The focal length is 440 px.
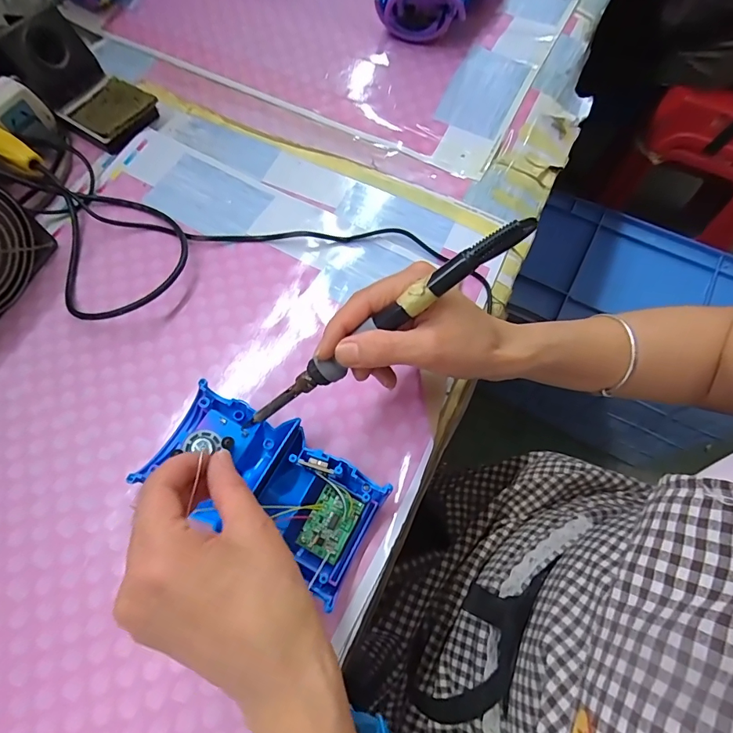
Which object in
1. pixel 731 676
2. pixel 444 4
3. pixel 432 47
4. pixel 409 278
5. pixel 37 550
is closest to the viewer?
pixel 731 676

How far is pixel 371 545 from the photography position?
304 mm

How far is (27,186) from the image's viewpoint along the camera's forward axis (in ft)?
1.287

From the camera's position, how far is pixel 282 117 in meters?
0.466

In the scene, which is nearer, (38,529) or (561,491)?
(38,529)

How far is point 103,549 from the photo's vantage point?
0.305 metres

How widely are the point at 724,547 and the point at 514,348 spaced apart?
13.9 centimetres

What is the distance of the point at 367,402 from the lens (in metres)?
0.347

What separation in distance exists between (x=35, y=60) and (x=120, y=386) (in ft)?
1.074

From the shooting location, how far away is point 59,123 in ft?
1.451

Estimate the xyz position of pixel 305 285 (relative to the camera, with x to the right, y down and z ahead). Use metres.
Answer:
(-0.053, -0.071, 0.385)

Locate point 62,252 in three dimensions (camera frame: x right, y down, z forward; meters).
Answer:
(-0.275, -0.103, 0.395)

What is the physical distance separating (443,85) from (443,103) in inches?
0.84

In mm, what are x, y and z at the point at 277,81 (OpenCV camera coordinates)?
(-98, -313, 480)

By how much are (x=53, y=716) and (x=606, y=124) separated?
1287 millimetres

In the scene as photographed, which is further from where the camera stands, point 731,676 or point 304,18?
point 304,18

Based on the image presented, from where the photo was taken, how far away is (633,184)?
126.7 centimetres

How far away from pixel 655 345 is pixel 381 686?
1.270ft

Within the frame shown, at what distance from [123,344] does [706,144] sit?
1.122 meters

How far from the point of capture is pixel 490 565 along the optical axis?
0.420 metres

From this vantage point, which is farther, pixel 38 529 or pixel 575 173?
pixel 575 173

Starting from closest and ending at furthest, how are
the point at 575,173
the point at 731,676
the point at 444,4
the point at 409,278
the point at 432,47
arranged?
the point at 731,676 < the point at 409,278 < the point at 444,4 < the point at 432,47 < the point at 575,173

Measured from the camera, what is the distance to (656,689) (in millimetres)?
175
